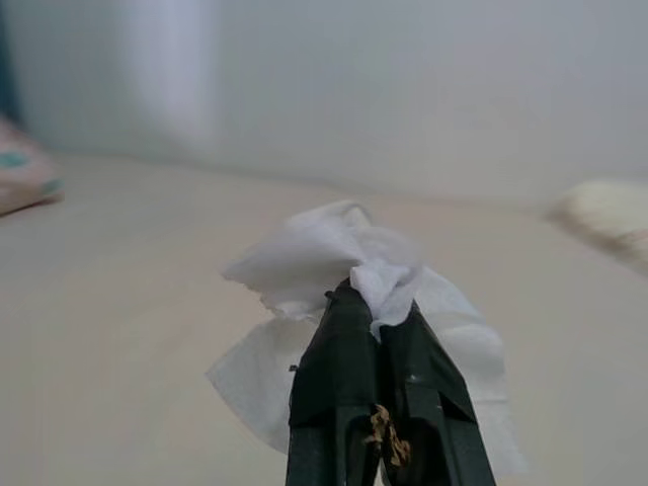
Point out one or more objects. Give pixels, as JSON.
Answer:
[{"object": "crumpled tissue", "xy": [345, 265]}]

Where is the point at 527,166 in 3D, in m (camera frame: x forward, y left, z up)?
(0.849, -0.428, 0.152)

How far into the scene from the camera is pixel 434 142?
0.857 m

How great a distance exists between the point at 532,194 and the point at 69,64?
1051mm

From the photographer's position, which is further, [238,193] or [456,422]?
[238,193]

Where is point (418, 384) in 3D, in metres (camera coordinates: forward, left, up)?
(0.067, -0.016, -0.024)

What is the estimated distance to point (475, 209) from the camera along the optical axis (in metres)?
0.848

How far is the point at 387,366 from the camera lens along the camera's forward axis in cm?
7.2

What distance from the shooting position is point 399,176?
887 mm

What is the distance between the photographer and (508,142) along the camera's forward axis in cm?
84.0

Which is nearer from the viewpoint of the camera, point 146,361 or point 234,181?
point 146,361

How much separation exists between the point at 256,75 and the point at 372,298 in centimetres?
88.1

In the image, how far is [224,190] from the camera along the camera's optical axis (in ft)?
2.620

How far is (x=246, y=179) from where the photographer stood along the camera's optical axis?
889 millimetres

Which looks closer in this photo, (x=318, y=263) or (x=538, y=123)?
(x=318, y=263)

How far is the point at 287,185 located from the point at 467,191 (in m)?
0.385

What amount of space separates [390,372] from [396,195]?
0.838m

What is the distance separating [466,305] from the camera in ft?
0.411
